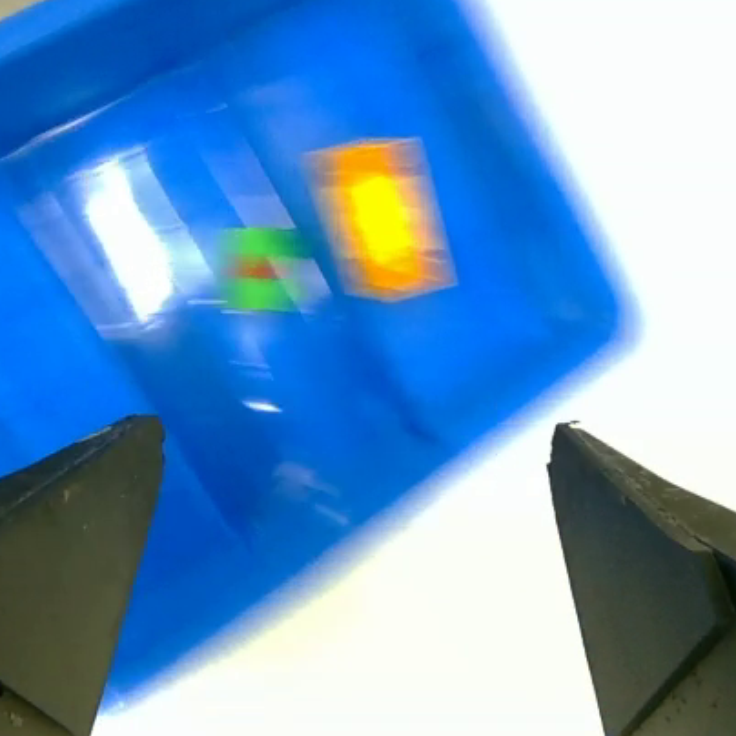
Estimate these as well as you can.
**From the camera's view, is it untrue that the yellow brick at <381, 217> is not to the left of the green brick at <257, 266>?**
no

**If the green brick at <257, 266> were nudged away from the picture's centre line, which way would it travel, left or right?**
left

